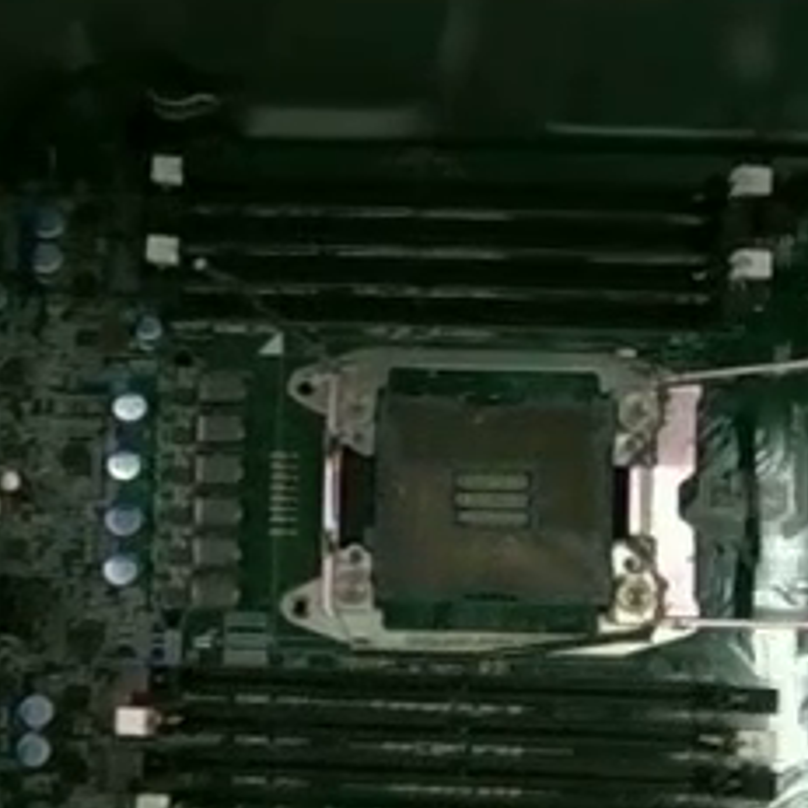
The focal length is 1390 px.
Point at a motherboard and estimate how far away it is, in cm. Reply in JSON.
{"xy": [459, 568], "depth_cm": 34.4}
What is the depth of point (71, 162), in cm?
35.6
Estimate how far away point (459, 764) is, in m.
0.34
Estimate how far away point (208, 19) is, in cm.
28.2
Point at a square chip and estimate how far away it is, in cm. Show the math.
Pixel: (491, 487)
Opposite edges: (376, 493), (610, 493)
Apparent span = 610 - 376 = 234 px
Physical span ≈ 5.8 cm
Distance = focal length · physical span / apparent span = 1390 · 5.8 / 234 = 34.5 cm
